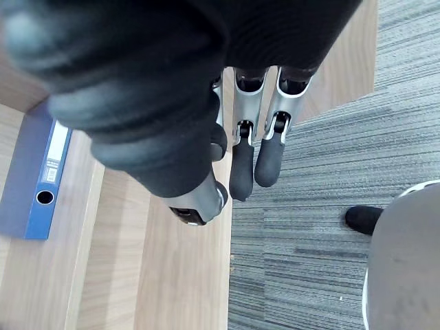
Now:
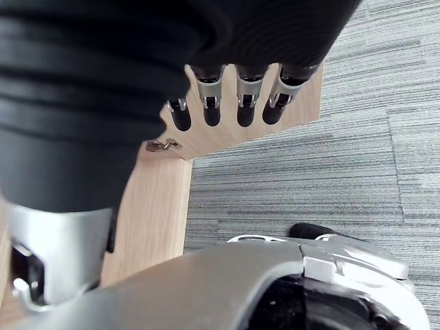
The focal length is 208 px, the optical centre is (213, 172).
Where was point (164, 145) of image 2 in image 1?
hidden
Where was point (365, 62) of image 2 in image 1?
[425, 23]
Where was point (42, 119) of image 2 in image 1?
moved
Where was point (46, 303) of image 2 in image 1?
moved
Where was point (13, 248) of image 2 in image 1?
moved
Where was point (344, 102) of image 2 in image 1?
[402, 70]
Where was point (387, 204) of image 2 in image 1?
out of view
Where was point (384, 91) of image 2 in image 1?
out of view
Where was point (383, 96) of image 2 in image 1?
out of view
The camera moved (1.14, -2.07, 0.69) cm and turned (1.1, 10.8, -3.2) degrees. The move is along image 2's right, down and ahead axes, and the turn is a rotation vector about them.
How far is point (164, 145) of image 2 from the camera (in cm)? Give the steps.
Same point in image 1: hidden, so can't triangulate
Estimated depth ≈ 55.8 cm
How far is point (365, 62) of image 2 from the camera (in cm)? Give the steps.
Same point in image 1: (425, 23)
Lens distortion: too large to triangulate
Estimated depth ≈ 61.1 cm
